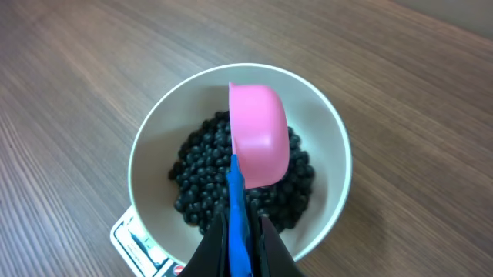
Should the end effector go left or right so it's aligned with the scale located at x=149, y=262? Left, as far as I can tell.
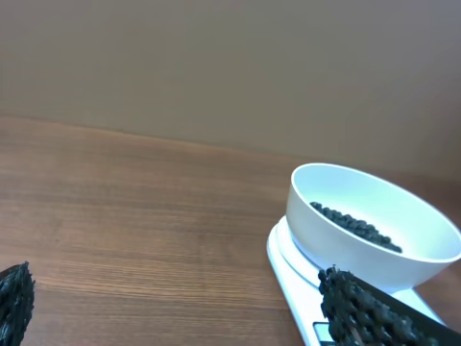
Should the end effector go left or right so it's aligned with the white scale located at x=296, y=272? Right, as far as I can tell.
